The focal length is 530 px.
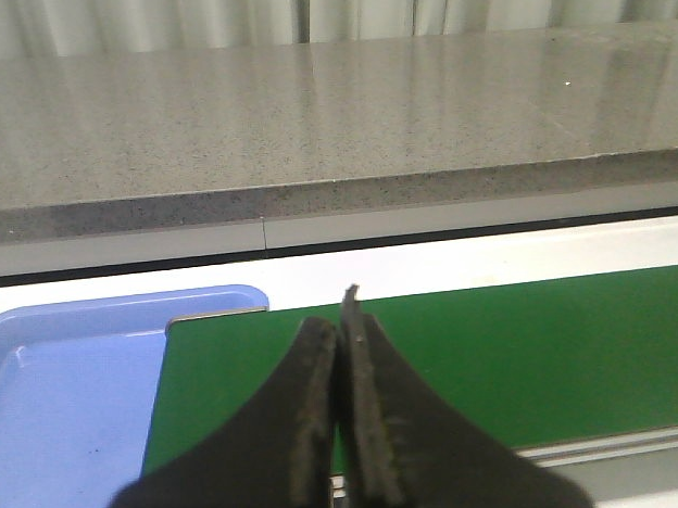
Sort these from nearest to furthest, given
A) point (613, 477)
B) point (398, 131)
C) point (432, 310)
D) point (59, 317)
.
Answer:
point (613, 477)
point (432, 310)
point (59, 317)
point (398, 131)

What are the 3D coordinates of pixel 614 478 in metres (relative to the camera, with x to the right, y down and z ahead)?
(0.181, 0.147, 0.360)

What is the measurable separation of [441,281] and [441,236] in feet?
0.275

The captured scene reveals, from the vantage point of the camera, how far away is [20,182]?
1.900 feet

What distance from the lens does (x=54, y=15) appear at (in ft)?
3.264

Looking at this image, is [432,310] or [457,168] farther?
[457,168]

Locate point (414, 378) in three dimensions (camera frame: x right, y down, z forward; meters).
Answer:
(0.012, 0.020, 0.089)

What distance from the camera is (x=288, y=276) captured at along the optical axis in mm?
585

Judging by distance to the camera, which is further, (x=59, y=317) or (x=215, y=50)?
(x=215, y=50)

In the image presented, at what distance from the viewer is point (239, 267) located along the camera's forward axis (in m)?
0.602

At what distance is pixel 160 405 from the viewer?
36.1cm

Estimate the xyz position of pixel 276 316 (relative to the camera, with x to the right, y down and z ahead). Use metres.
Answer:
(-0.050, 0.050, 0.429)

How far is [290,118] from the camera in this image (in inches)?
28.23

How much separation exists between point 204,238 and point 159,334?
124mm

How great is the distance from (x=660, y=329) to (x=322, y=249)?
1.131 feet

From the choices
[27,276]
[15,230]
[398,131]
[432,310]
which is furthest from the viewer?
[398,131]

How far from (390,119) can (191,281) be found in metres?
0.330

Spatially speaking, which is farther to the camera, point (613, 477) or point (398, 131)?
point (398, 131)

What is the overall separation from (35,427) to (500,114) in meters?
0.613

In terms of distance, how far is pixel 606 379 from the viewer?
36.5 cm

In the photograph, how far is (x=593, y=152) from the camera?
586 mm

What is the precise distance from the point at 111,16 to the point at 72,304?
754mm

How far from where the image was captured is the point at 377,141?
2.094 feet
